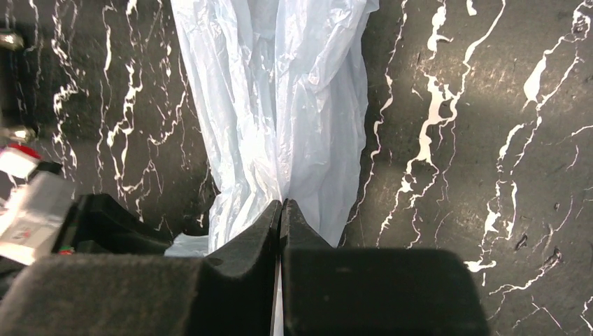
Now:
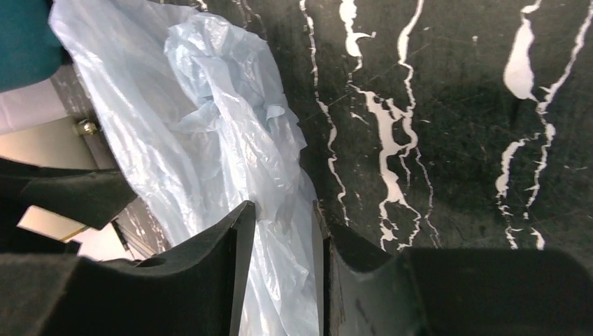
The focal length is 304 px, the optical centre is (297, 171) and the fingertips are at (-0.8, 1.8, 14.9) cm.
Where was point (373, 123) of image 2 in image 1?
[427, 99]
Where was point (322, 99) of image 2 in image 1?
[389, 74]
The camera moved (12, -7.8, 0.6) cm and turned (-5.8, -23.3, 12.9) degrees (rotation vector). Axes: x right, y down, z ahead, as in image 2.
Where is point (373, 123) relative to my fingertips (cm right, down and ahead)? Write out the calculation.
In image 1: (427, 99)
Lens distortion: small
Corrected for the turn = (427, 99) rotated by (5.8, 23.3, -12.9) degrees = (592, -19)
Shift in x = 592 - 373 = 219 px
Pixels from centre = 592 - 297 = 295 px
Depth = (focal length * move right - pixels from centre * move ahead) / shift = (304 * 12 - 295 * 0.6) / 219 = (3648 - 177) / 219 = 3471 / 219 = 15.8 cm
Right of the camera = (x - centre x) * depth / focal length = (373 - 297) * 15.8 / 304 = 3.9 cm
Down from the camera = (y - centre y) * depth / focal length = (123 - 171) * 15.8 / 304 = -2.5 cm
Offset = (right, down, depth) - fingertips = (3.9, -2.5, 15.8) - (-0.8, 1.8, 14.9) = (4.7, -4.3, 0.9) cm
Between the fingers? no
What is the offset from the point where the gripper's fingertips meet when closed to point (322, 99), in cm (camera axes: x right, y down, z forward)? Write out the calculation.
In image 1: (389, 74)
Lens distortion: small
Corrected for the turn = (389, 74) rotated by (5.8, 23.3, -12.9) degrees = (523, -30)
Shift in x = 523 - 322 = 201 px
Pixels from centre = 523 - 297 = 226 px
Depth = (focal length * move right - pixels from centre * move ahead) / shift = (304 * 12 - 226 * 0.6) / 201 = (3648 - 135.6) / 201 = 3512.4 / 201 = 17.5 cm
Right of the camera = (x - centre x) * depth / focal length = (322 - 297) * 17.5 / 304 = 1.4 cm
Down from the camera = (y - centre y) * depth / focal length = (99 - 171) * 17.5 / 304 = -4.1 cm
Offset = (right, down, depth) - fingertips = (1.4, -4.1, 17.5) - (-0.8, 1.8, 14.9) = (2.2, -5.9, 2.6) cm
Between the fingers? no
